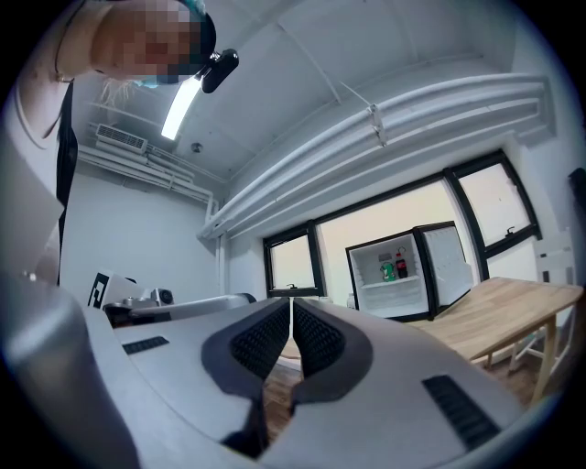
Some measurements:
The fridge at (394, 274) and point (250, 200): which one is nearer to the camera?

the fridge at (394, 274)

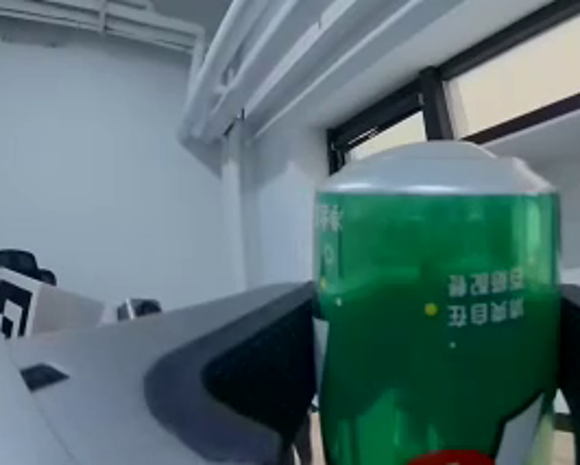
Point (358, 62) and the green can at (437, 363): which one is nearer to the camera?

the green can at (437, 363)

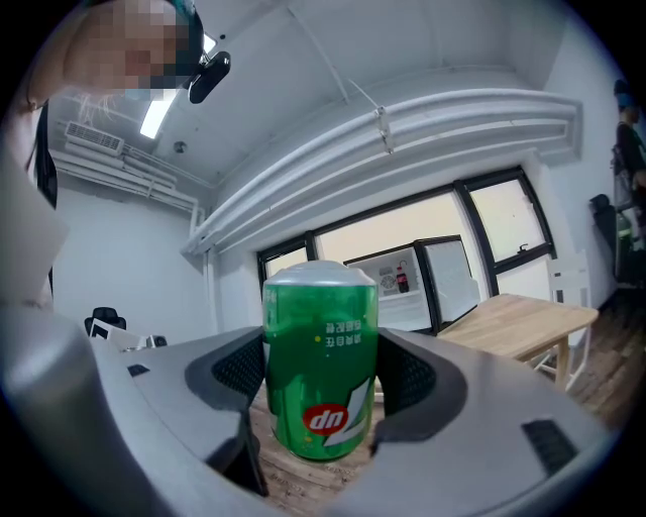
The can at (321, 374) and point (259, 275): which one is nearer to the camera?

the can at (321, 374)

